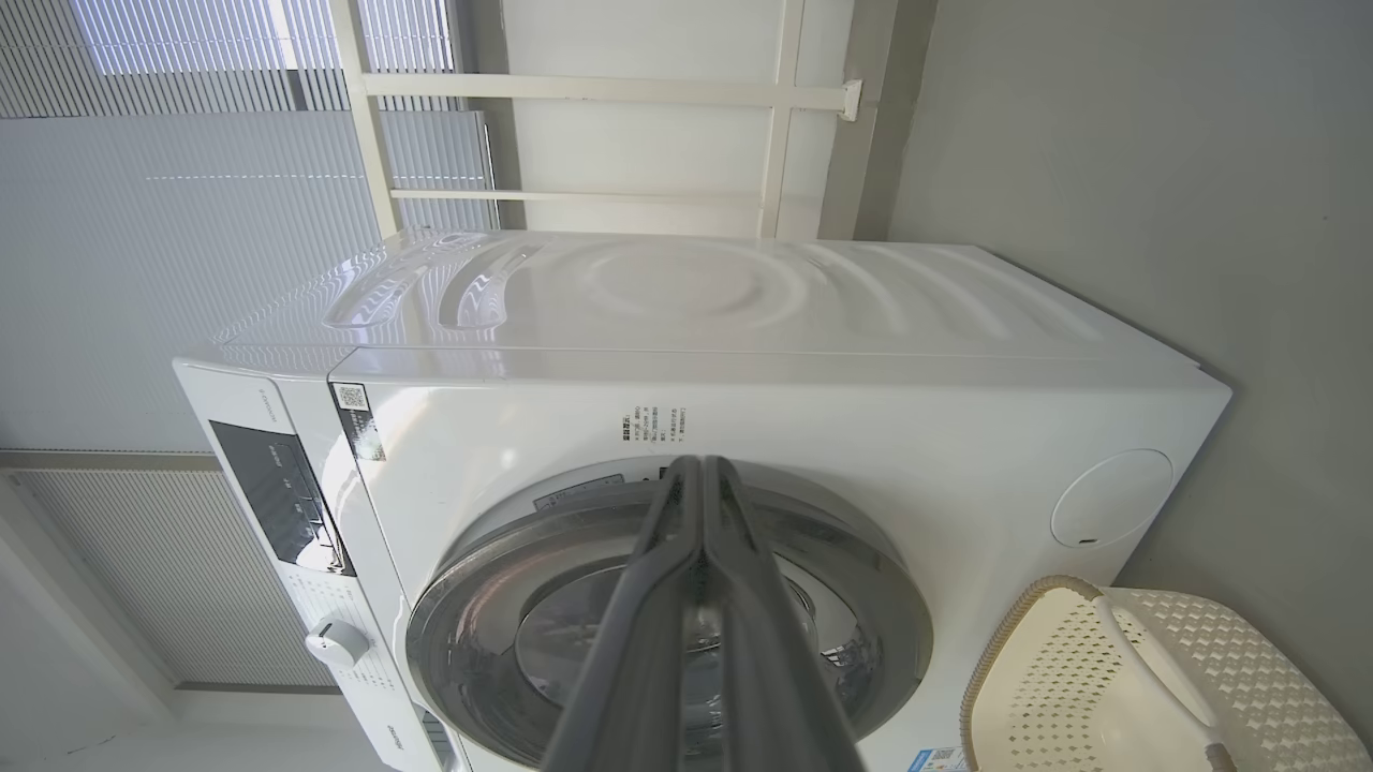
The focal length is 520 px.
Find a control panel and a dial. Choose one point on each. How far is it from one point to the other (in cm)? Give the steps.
Control panel: pixel (274, 487), depth ≈ 39.6 cm
Dial: pixel (335, 643), depth ≈ 46.7 cm
Gap in the image plane ≈ 15.9 cm
Depth gap = 46.7 − 39.6 = 7.1 cm
Straight-line distance = √(gap in the image plane² + depth gap²) = √(15.9² + 7.1²) = 17.4 cm
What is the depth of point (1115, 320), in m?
0.464
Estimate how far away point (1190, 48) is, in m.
0.419
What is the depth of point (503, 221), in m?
1.069
